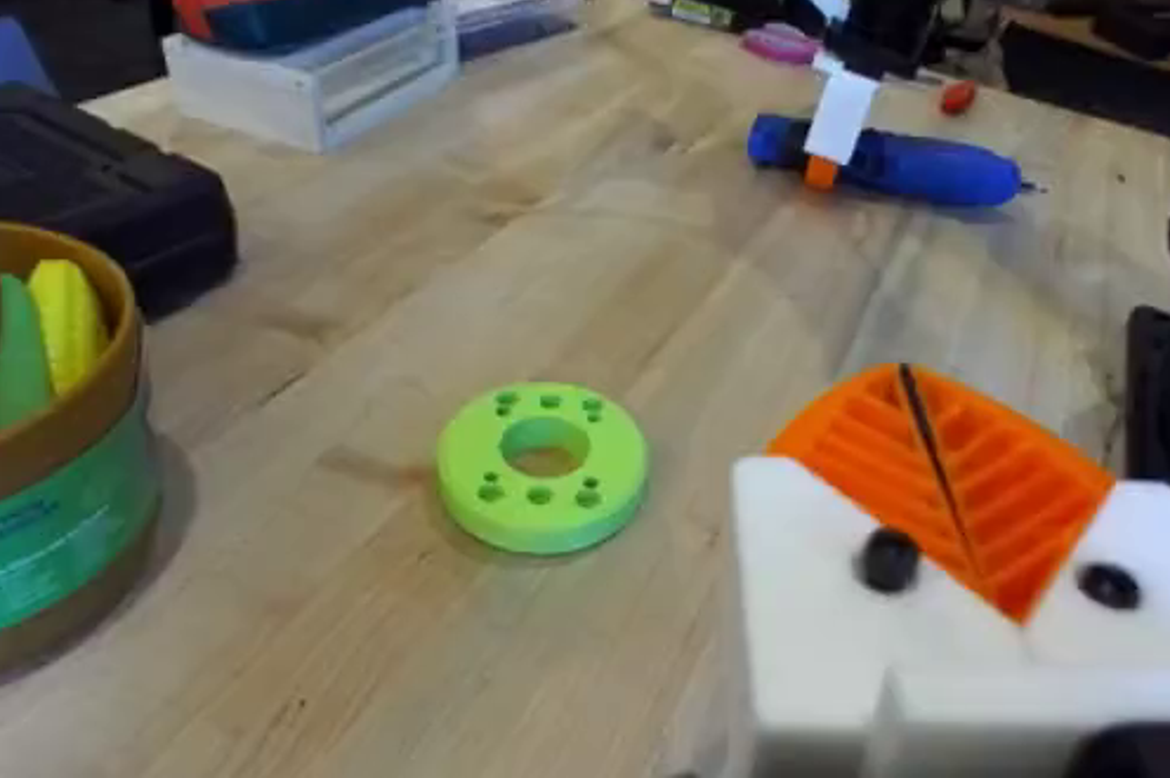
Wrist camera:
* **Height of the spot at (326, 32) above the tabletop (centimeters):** 5.8
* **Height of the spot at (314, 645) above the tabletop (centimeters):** 0.0
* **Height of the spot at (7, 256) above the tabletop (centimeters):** 8.8
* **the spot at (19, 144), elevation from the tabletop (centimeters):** 6.0
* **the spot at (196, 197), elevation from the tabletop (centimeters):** 5.5
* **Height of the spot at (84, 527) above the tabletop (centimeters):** 5.1
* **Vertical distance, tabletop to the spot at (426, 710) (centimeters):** 0.0
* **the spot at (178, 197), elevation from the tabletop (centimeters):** 5.7
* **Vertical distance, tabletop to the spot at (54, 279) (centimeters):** 9.4
